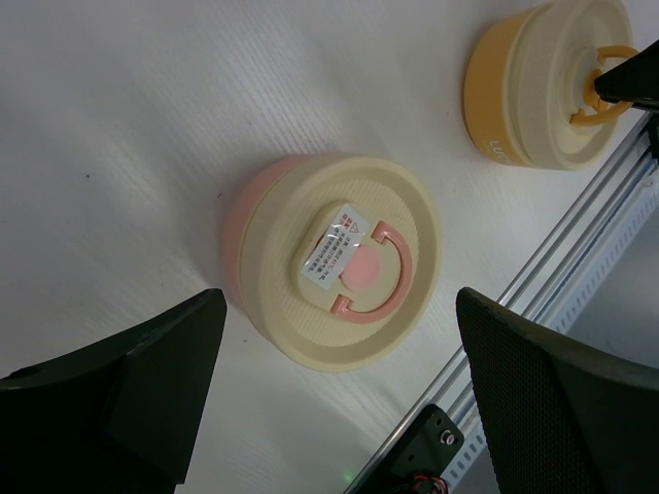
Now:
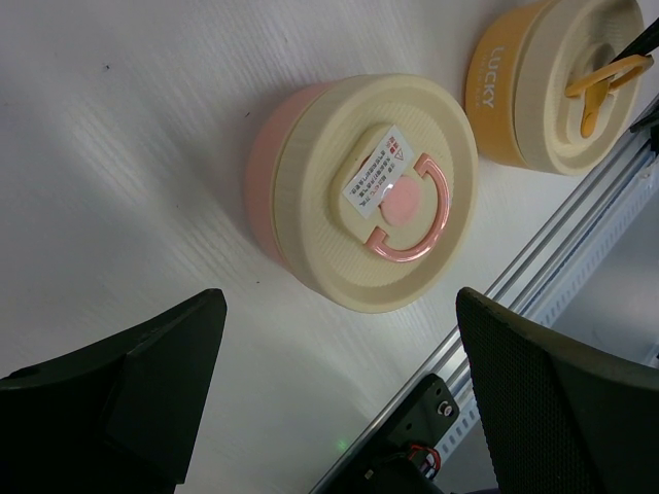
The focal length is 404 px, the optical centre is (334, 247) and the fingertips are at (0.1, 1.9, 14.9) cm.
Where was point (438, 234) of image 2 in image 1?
[403, 292]
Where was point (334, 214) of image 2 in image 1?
[296, 290]
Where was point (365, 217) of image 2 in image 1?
[325, 289]
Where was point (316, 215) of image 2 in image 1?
[279, 293]
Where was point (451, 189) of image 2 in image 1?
[415, 248]
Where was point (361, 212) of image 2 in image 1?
[322, 285]
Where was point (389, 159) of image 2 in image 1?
[344, 234]
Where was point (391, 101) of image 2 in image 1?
[343, 180]
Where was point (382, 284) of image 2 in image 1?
[353, 342]
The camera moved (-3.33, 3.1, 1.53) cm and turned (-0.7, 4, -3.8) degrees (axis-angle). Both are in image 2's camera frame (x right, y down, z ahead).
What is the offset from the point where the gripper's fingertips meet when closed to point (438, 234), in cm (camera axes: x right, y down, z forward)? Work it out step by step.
Match in image 1: (403, 292)
Lens distortion: small
Corrected for the turn = (403, 292) rotated by (0.7, -4, 3.8) degrees = (371, 290)
Parallax in x = 371 - 438 = -67 px
Pixels from centre = 371 - 334 = 37 px
Depth = (focal length · move right - pixels from centre · move ahead) / parallax = (404 · (-3.33) - 37 · 1.53) / (-67) = (-1345.32 - 56.61) / (-67) = -1401.93 / (-67) = 20.9 cm
Right of the camera = (x - centre x) · depth / focal length = (438 - 334) · 20.9 / 404 = 5.4 cm
Down from the camera = (y - centre y) · depth / focal length = (234 - 247) · 20.9 / 404 = -0.7 cm
From the fingertips = (right, down, depth) - fingertips = (5.4, -0.7, 20.9) - (0.1, 1.9, 14.9) = (5.3, -2.6, 6.0) cm
Between the fingers? no
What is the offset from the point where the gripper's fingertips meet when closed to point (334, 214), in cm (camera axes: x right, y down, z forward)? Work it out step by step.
Match in image 1: (296, 290)
Lens distortion: small
Corrected for the turn = (296, 290) rotated by (0.7, -4, 3.8) degrees = (265, 282)
Parallax in x = 265 - 334 = -69 px
Pixels from centre = 265 - 334 = -69 px
Depth = (focal length · move right - pixels from centre · move ahead) / parallax = (404 · (-3.33) - (-69) · 1.53) / (-69) = (-1345.32 - (-105.57)) / (-69) = -1239.75 / (-69) = 18.0 cm
Right of the camera = (x - centre x) · depth / focal length = (334 - 334) · 18.0 / 404 = 0.0 cm
Down from the camera = (y - centre y) · depth / focal length = (214 - 247) · 18.0 / 404 = -1.5 cm
From the fingertips = (right, down, depth) - fingertips = (0.0, -1.5, 18.0) - (0.1, 1.9, 14.9) = (-0.1, -3.4, 3.1) cm
Between the fingers? no
